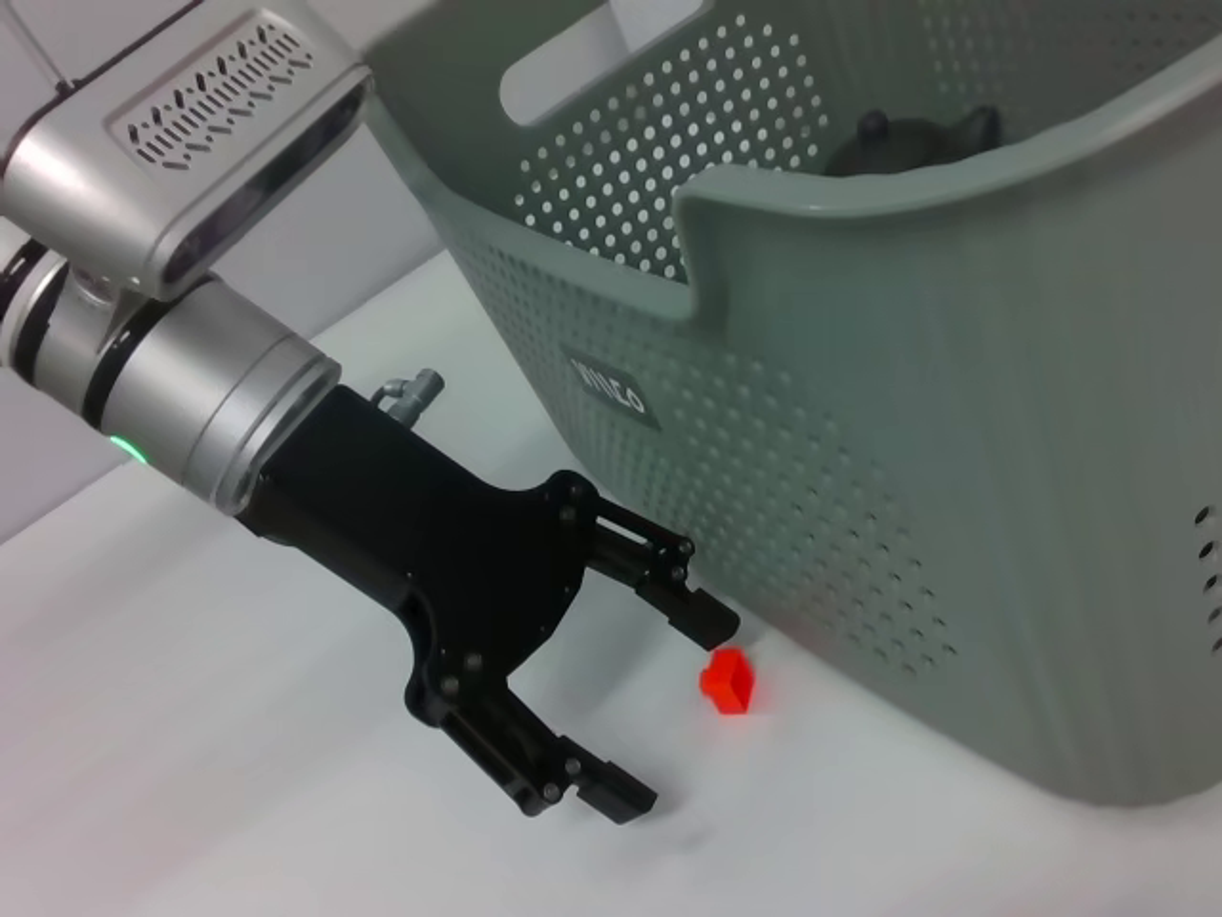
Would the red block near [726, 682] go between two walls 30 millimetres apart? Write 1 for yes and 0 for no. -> 1
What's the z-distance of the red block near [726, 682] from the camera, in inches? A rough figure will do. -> It's 15 inches away.
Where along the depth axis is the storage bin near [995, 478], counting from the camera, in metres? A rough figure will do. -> 0.22 metres or so.
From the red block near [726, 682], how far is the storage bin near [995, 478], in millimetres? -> roughly 171 millimetres
